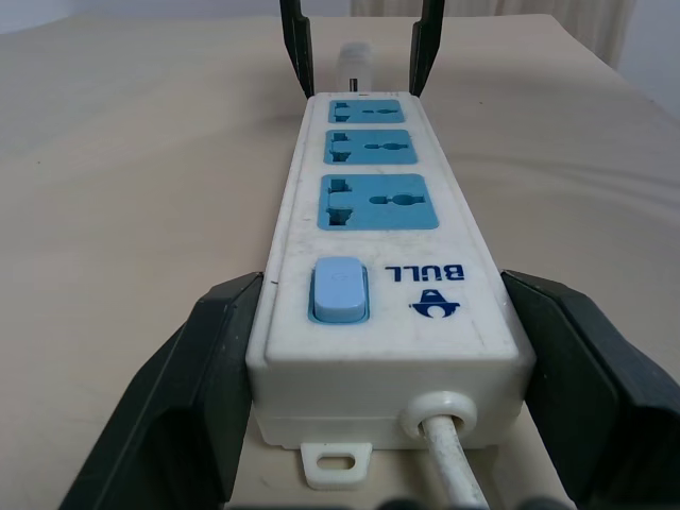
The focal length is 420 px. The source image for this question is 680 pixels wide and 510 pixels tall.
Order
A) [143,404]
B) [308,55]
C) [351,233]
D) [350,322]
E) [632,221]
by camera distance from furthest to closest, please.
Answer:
[308,55] > [632,221] > [351,233] > [350,322] > [143,404]

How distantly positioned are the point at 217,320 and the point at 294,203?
0.062 meters

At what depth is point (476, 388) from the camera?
8.2cm

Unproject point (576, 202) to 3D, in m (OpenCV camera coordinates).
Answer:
(0.107, -0.024, 0.188)

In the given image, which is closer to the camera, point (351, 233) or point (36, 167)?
point (351, 233)

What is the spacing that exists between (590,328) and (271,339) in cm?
5.6

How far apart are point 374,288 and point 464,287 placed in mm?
20

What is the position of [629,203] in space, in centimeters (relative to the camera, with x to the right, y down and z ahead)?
(13.0, -2.4, 18.6)

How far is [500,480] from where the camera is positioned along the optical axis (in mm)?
93

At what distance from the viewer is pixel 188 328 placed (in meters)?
0.072

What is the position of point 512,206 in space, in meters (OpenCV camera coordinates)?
(0.077, -0.022, 0.186)

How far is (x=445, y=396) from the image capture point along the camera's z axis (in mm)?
82

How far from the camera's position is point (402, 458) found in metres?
0.098

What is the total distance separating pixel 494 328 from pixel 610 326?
0.79 inches

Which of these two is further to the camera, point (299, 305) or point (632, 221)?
point (632, 221)

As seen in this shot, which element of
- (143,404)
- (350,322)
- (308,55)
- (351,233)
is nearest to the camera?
(143,404)

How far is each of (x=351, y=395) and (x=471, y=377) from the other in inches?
0.93

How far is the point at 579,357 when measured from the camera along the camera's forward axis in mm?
66

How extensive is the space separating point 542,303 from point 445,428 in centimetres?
3.1

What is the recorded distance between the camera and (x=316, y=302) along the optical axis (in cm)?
8.4

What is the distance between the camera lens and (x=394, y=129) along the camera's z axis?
6.94 inches

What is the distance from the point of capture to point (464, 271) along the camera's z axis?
0.318 ft

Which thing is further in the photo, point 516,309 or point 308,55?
point 308,55
